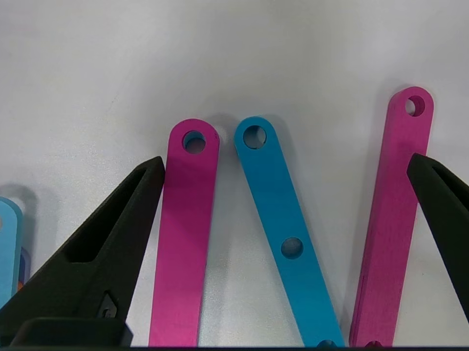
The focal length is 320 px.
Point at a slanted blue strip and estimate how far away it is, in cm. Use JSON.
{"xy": [283, 229], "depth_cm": 13.6}
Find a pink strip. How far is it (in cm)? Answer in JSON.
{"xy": [183, 234], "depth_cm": 13.0}
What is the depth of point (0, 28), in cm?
12.7
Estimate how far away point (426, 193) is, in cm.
11.1
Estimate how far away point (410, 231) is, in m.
0.141
